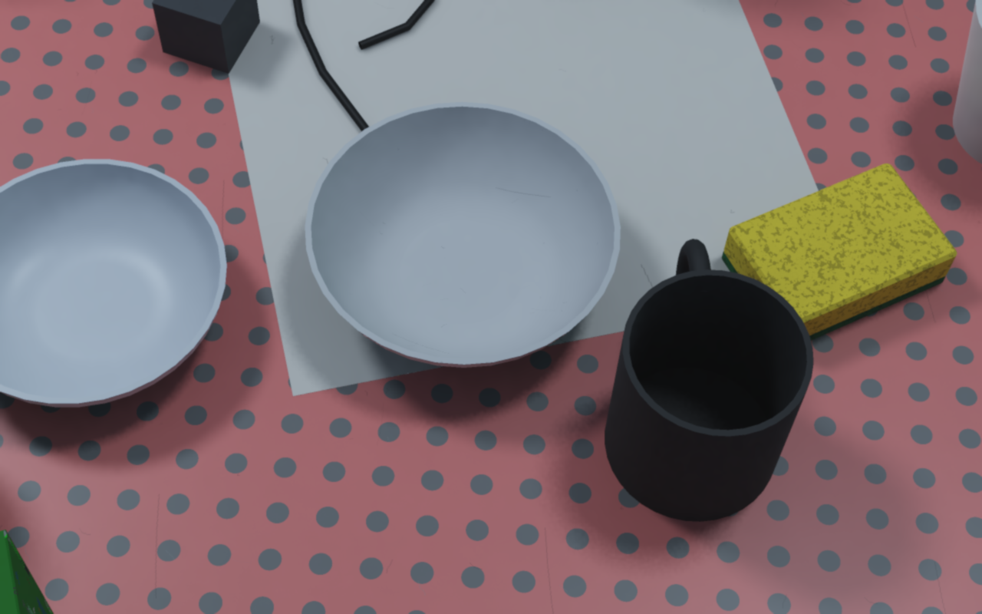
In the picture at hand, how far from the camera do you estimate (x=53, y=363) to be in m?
0.80

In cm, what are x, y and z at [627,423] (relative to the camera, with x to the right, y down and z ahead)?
(6.2, 5.3, 73.2)

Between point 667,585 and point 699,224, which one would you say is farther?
point 699,224

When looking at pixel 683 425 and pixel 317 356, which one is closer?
pixel 683 425

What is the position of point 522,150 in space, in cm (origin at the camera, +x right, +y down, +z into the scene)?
(1.6, -8.2, 84.6)

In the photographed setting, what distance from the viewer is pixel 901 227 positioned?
82.7cm

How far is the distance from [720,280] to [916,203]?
15.6cm

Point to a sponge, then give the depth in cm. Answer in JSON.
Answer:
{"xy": [844, 249], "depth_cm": 81.9}

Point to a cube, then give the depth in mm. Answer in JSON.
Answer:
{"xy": [206, 29], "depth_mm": 876}

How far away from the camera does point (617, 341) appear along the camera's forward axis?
820mm

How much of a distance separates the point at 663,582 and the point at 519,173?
0.23m

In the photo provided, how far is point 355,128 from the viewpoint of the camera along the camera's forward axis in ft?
2.90

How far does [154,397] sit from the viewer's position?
79.6 cm

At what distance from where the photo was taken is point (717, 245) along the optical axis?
85.2cm

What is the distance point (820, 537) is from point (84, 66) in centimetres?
47.4

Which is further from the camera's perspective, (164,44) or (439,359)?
(164,44)

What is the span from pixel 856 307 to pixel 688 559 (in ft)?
0.52

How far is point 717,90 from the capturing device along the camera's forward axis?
2.974ft

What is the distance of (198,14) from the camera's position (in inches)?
34.30
